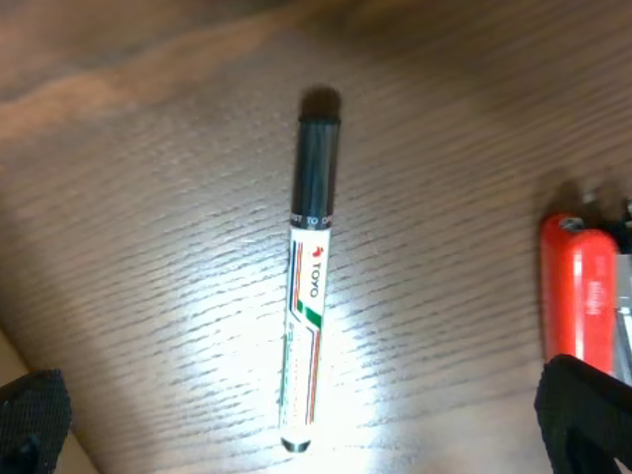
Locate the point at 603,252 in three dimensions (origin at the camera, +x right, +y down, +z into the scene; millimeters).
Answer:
(94, 5, 155)

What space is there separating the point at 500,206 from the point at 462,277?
31mm

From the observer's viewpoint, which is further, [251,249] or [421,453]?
[421,453]

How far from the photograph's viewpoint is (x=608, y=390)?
2.84 inches

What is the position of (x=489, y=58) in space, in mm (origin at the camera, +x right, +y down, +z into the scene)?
(57, -60, 156)

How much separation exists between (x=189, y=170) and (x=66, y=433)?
105mm

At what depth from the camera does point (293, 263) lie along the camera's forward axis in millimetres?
164

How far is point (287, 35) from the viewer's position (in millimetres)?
151

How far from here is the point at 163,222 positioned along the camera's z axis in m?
0.171

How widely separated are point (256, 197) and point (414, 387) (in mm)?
106

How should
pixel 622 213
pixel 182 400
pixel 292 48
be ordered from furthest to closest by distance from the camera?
pixel 182 400 > pixel 622 213 > pixel 292 48

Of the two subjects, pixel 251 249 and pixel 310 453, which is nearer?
pixel 251 249

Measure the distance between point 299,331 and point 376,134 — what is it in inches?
3.03

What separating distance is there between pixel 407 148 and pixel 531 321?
0.288 ft

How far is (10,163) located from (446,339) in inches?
7.22

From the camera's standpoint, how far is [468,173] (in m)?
0.168

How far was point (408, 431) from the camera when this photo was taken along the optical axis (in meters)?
0.205

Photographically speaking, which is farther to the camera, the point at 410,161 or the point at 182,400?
the point at 182,400

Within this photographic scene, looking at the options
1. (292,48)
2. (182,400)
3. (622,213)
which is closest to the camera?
(292,48)

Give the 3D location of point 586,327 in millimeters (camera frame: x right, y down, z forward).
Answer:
(93, 31, 164)

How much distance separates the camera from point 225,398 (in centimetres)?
19.8

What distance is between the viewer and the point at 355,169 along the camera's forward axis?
6.56 inches

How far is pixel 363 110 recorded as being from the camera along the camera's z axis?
0.160 m
